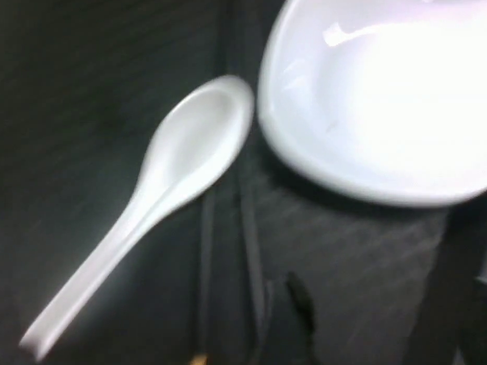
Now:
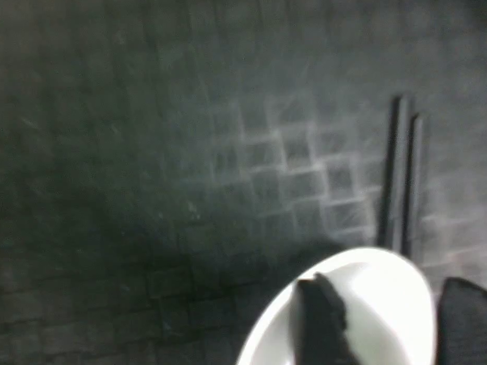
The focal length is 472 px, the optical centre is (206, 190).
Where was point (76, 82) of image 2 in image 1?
[18, 37]
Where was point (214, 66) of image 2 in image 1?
[82, 11]
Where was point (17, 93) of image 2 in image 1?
out of view
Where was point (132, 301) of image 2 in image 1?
[62, 126]
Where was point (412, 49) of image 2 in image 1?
out of view
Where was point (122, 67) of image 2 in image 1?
[39, 24]
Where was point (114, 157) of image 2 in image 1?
[41, 65]
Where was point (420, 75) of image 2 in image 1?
out of view
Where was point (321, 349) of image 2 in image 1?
on the gripper
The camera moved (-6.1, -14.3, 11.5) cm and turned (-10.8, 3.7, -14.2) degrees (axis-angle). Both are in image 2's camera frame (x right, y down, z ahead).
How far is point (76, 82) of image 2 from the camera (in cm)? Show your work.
Match in image 1: (18, 37)
Lens distortion: small
Without the rotation = (18, 37) rotated by (10.8, -3.7, 14.2) degrees = (23, -127)
Parallax in y = -127 - 82 = -209 px
Pixels from centre = -127 - 190 = -317 px
Depth = (focal length · move down - pixels from centre · move ahead) / parallax = (472 · (-14.3) - (-317) · 11.5) / (-209) = (-6749.6 - (-3645.5)) / (-209) = -3104.1 / (-209) = 14.9 cm
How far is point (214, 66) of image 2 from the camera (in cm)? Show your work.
Match in image 1: (82, 11)
Lens distortion: small
Without the rotation = (82, 11) rotated by (10.8, -3.7, 14.2) degrees = (100, -137)
Parallax in y = -137 - 66 = -203 px
Pixels from centre = -137 - 190 = -327 px
Depth = (focal length · move down - pixels from centre · move ahead) / parallax = (472 · (-14.3) - (-327) · 11.5) / (-203) = (-6749.6 - (-3760.5)) / (-203) = -2989.1 / (-203) = 14.7 cm
